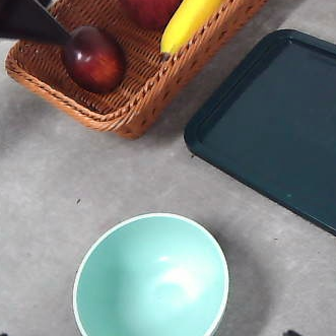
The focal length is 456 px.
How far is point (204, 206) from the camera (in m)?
0.416
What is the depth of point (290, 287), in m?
0.360
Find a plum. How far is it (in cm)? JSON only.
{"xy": [95, 57], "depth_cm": 46.4}
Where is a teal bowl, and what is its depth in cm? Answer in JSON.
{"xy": [151, 290], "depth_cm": 39.6}
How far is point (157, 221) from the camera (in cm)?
37.3
